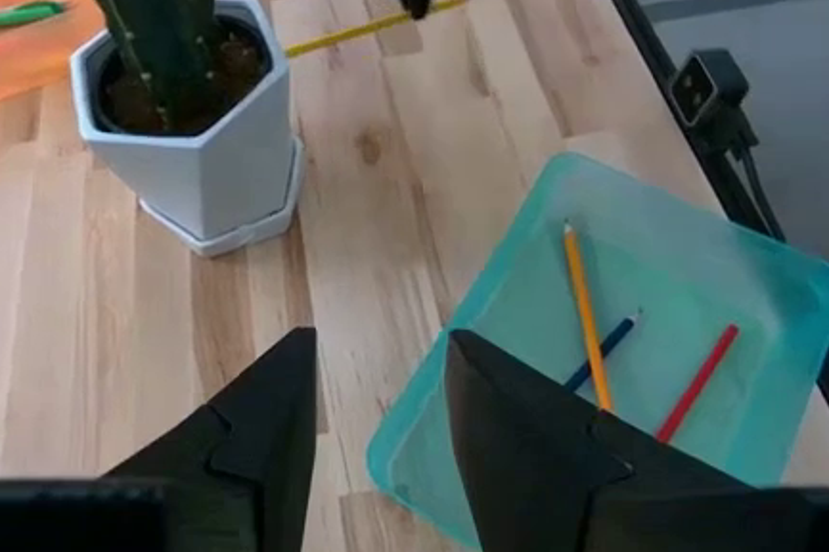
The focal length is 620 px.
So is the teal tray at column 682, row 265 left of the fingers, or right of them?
right

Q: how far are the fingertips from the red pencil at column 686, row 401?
0.369 m

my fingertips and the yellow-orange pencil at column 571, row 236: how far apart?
0.389 m

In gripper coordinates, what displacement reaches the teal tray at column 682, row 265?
right 0.233 m, down 0.102 m, forward 0.310 m

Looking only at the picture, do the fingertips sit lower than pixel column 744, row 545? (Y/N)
N

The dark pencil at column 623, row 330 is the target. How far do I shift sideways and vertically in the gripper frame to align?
right 0.186 m, down 0.139 m

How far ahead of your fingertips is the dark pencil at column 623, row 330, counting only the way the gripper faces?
0.284 m

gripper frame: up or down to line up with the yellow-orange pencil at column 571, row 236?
down

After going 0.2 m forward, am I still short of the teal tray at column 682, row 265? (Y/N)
Y

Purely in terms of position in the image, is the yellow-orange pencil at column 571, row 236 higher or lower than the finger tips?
higher

